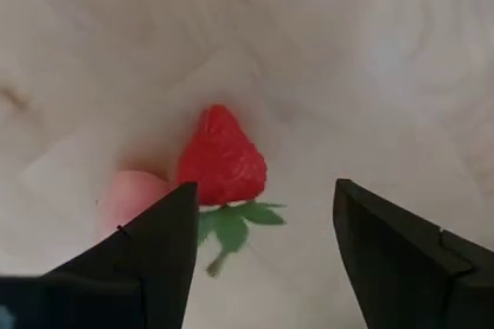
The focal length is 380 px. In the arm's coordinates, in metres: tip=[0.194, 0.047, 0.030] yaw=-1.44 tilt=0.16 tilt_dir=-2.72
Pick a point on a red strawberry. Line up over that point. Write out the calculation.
Red strawberry: at (222, 163)
Spot straight below the gripper: (252, 132)
Gap right in the picture ≈ -0.012 m
Gap up in the picture ≈ -0.006 m
Picture right, in the arm's axes = (cos(yaw), sin(yaw)) = (cos(-1.44), sin(-1.44)) = (0.130, -0.991)
Picture up, in the arm's axes = (-sin(yaw), cos(yaw)) = (0.991, 0.130)
Move = gap right * picture right + gap up * picture up = -0.012 * (0.130, -0.991) + (-0.006) * (0.991, 0.130) = (-0.008, 0.011) m
Goal = tip + move = (0.194, 0.047) + (-0.008, 0.011) = (0.186, 0.058) m
Length of the move = sqrt((-0.008)^2 + 0.011^2) = 0.014 m
Already lined up (within 0.02 m)? 0.014 < 0.02, so yes
